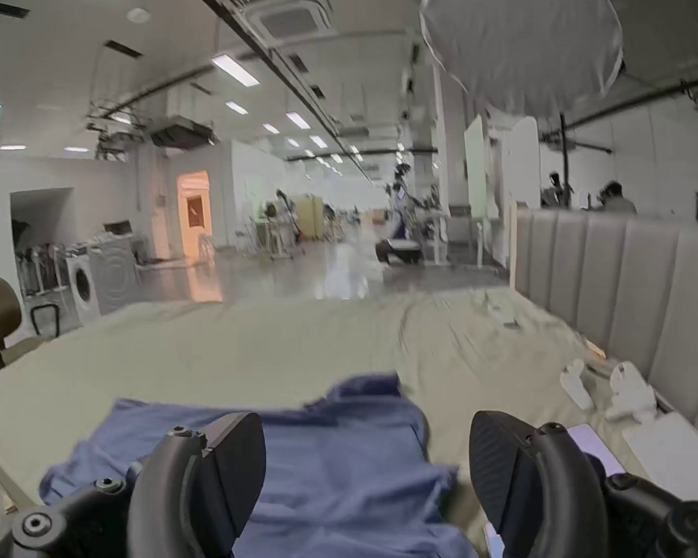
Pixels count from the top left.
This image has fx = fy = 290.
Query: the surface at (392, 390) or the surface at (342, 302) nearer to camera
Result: the surface at (392, 390)
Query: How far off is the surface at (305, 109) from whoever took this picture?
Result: roughly 705.1 cm
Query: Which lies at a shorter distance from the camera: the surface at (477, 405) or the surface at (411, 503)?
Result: the surface at (411, 503)
